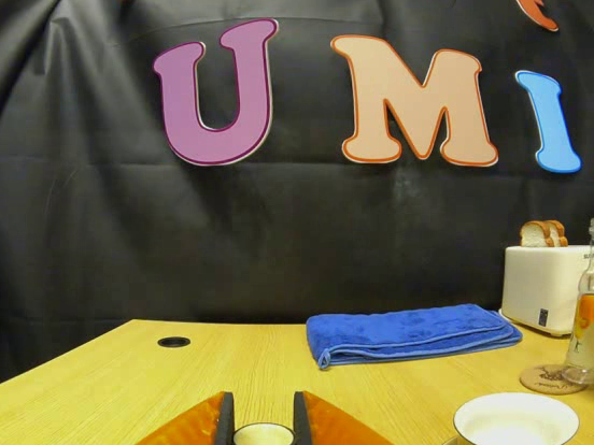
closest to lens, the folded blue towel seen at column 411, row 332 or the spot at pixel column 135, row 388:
the spot at pixel column 135, row 388
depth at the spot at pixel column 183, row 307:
26 inches
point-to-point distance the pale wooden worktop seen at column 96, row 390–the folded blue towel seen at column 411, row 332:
19 inches
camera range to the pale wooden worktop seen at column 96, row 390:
11 inches
